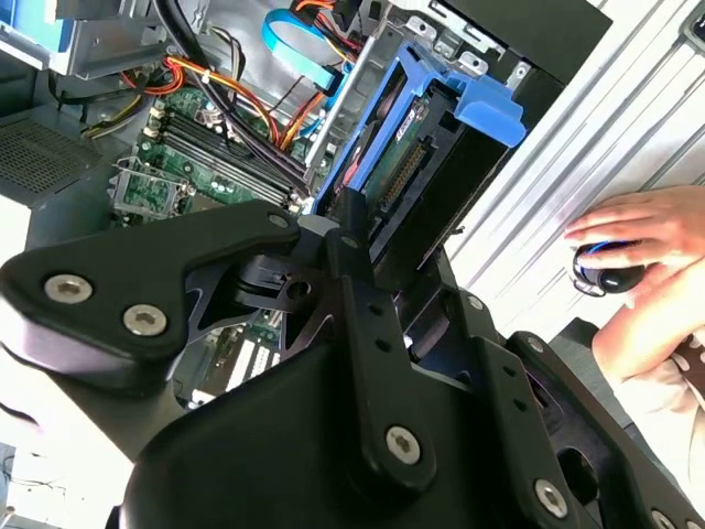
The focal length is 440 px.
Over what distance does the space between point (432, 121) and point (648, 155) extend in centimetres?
40.5

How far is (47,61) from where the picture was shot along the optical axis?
251 mm

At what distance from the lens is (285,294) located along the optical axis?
0.367ft

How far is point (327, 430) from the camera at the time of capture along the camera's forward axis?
0.069 m

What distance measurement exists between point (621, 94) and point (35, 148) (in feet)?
1.693

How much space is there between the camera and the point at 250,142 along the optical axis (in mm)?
352

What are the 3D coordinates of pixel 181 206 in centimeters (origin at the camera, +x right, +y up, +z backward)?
(-17.7, 5.8, -45.4)

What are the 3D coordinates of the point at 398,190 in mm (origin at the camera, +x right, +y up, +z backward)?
(15, 22, -135)

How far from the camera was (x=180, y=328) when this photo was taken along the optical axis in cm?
7.0

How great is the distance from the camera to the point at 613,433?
94 mm

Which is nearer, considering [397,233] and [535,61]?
[397,233]

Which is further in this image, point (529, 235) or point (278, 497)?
point (529, 235)

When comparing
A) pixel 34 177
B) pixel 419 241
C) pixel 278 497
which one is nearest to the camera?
pixel 278 497

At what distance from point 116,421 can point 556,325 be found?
1.814ft

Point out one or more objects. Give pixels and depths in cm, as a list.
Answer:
- disk (410, 165): 13.2 cm

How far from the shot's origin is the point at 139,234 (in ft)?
0.274

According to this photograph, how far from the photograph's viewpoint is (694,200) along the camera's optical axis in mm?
400
